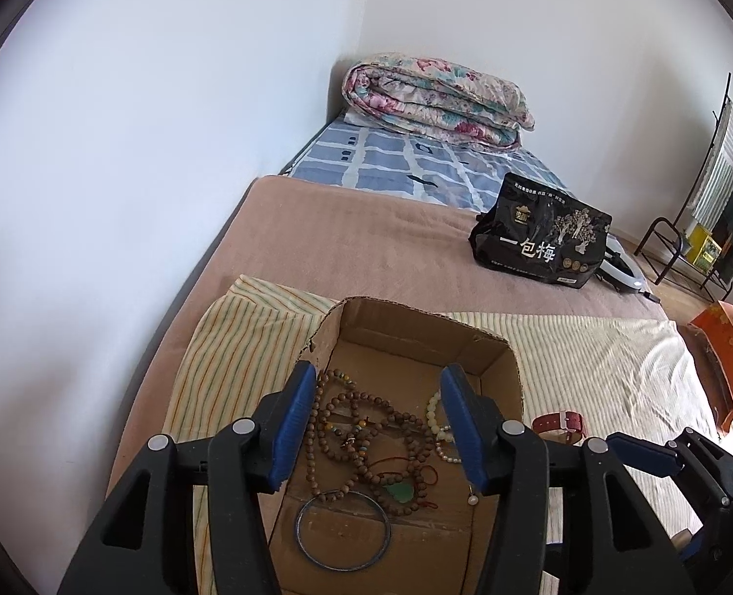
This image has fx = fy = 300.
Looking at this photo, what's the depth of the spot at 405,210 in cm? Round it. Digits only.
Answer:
52
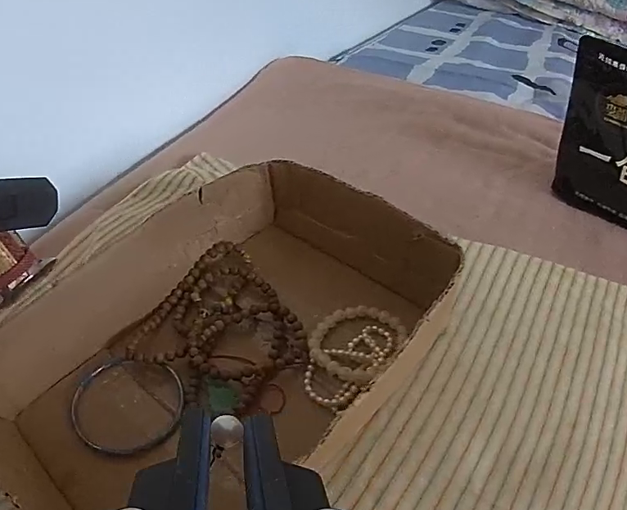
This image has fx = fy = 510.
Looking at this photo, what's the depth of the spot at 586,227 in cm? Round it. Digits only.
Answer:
40
